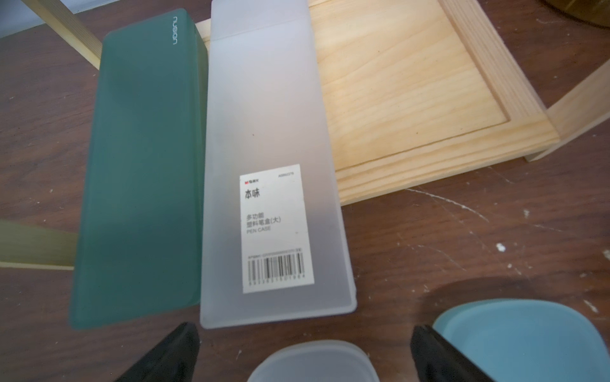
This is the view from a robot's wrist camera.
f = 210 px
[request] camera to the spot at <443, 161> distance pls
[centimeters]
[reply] around 13.3 centimeters
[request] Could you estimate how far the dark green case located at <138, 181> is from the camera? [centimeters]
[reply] around 12.8 centimeters
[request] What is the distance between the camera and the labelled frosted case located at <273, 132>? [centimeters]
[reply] around 12.9 centimeters
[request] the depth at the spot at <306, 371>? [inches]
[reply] around 4.4 inches
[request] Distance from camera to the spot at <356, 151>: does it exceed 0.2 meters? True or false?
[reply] false
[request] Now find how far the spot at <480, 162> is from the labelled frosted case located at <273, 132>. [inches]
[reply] around 5.0 inches
